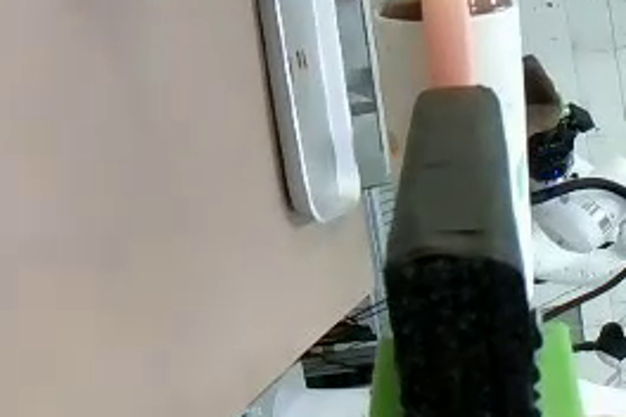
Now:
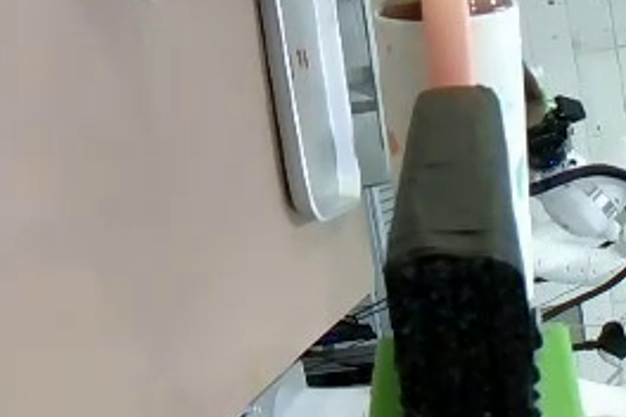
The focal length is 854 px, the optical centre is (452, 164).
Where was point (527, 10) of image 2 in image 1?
[526, 12]
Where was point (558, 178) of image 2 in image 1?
[559, 188]
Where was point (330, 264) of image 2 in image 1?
[330, 265]
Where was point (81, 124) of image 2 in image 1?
[81, 126]
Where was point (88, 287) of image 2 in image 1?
[88, 289]
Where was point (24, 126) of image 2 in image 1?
[24, 128]
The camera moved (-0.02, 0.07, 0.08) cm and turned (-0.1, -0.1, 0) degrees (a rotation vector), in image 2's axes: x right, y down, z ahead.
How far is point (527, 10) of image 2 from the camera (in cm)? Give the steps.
Match in image 1: (526, 12)
Lens distortion: small
With the camera's turn undone = (526, 12) rotated by (0.1, 0.1, 0) degrees = (528, 10)
Shift in x = 528 - 527 = 1 px, too small to triangulate
Depth ≈ 386.7 cm
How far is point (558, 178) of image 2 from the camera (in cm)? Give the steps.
Match in image 1: (559, 188)
Lens distortion: small
With the camera's turn undone = (559, 188) rotated by (0.1, 0.1, 0) degrees = (561, 187)
Shift in y = 187 - 178 = 9 px, too small to triangulate
Depth ≈ 123.1 cm
